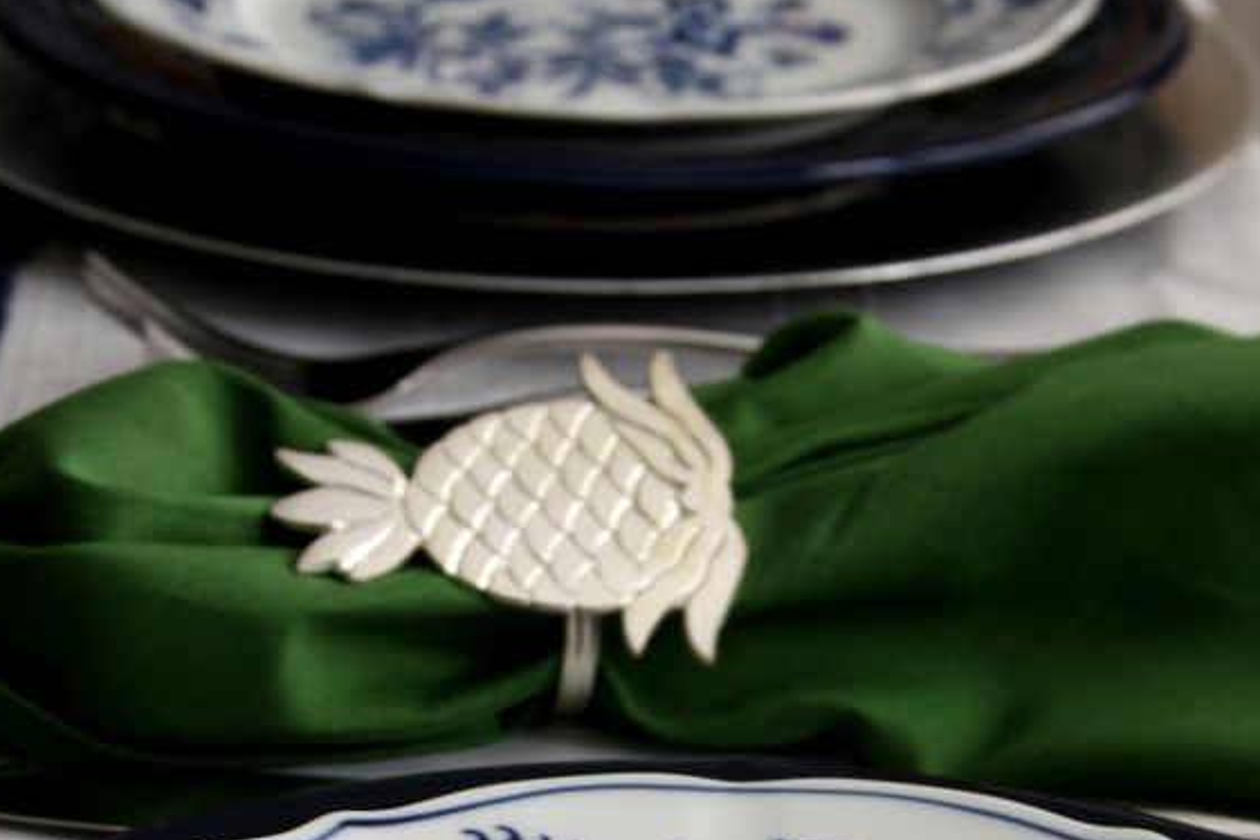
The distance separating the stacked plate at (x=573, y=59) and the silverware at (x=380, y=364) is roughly 161 mm.
